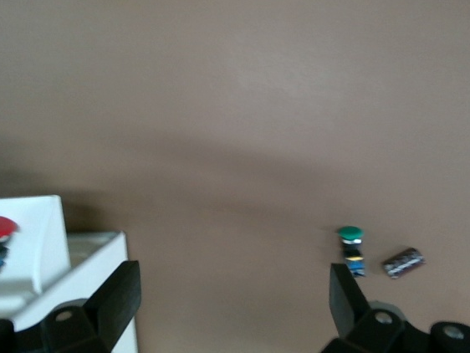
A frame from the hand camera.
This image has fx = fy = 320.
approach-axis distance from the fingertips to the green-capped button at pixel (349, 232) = 0.363 metres.
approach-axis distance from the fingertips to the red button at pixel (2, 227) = 0.257 metres.
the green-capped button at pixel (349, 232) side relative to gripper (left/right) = Right.
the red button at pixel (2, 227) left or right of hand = Left.
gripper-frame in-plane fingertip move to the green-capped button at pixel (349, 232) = Right: 0.165 metres, then down: 0.114 metres.
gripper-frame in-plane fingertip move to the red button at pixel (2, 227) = Left: 0.328 metres, then down: 0.067 metres.
